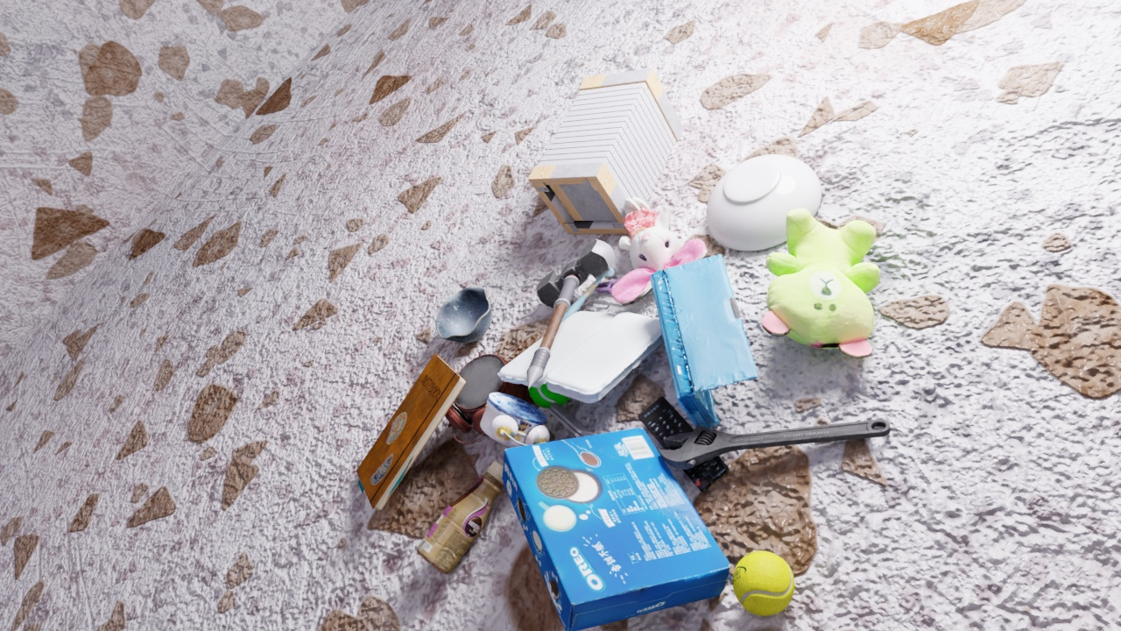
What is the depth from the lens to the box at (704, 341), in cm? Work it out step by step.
Edges: (672, 266), (717, 426)
True span across the view: about 22.4 cm
Span in pixels = sqrt((717 - 672)^2 + (426 - 266)^2) = 166 px
Focal length: about 800 px
Distance from the camera = focal length * true span / span in pixels = 800 * 22.4 / 166 = 108.0 cm
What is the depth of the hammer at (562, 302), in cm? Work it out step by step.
Edges: (615, 252), (527, 386)
True span across the view: about 23.7 cm
Span in pixels = sqrt((615 - 527)^2 + (386 - 252)^2) = 160 px
Distance from the camera = focal length * true span / span in pixels = 800 * 23.7 / 160 = 118.5 cm
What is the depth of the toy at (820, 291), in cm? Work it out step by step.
Edges: (805, 209), (805, 345)
True span across the view: about 17.6 cm
Span in pixels = 345 - 209 = 136 px
Distance from the camera = focal length * true span / span in pixels = 800 * 17.6 / 136 = 103.5 cm
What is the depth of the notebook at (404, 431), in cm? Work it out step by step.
Edges: (451, 367), (366, 495)
True span across the view: about 24.0 cm
Span in pixels = sqrt((451 - 366)^2 + (495 - 367)^2) = 154 px
Distance from the camera = focal length * true span / span in pixels = 800 * 24.0 / 154 = 124.7 cm
